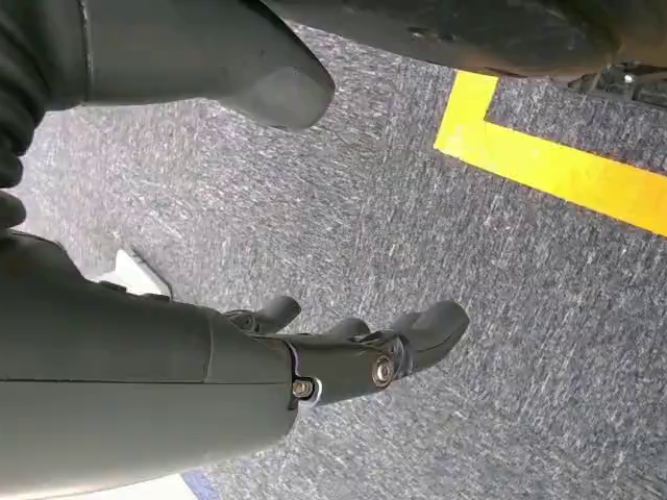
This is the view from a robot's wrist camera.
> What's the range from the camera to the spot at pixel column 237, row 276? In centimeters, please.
109.5 centimeters
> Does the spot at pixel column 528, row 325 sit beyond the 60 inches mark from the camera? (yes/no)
No
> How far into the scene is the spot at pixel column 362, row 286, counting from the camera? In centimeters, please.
83.6 centimeters
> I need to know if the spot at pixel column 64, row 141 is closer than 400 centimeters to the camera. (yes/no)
Yes
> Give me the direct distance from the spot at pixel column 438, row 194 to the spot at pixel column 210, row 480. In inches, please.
40.4 inches
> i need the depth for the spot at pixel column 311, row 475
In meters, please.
0.980 meters
